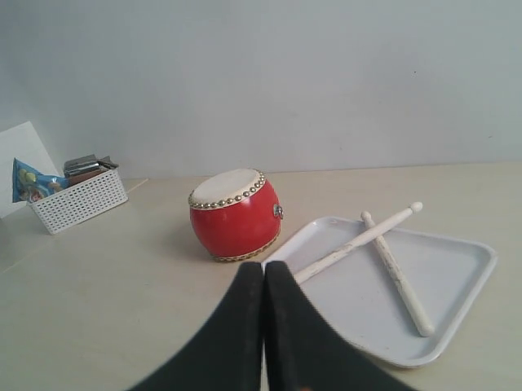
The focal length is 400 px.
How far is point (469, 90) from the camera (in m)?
0.612
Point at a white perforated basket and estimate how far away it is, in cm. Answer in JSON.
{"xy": [81, 202], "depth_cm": 101.1}
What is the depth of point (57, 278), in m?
0.761
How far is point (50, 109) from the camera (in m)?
1.287
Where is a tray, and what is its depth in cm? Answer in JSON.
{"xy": [457, 318], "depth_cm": 38.4}
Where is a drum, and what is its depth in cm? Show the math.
Location: (234, 215)
Edge pixels: (195, 232), (278, 197)
Span in pixels = √((278 - 195)² + (232 - 197)²) = 90 px
Physical span ≈ 13.9 cm
Depth = focal length · physical span / span in pixels = 400 · 13.9 / 90 = 61.8 cm
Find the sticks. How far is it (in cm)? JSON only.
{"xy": [359, 241], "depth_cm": 52.2}
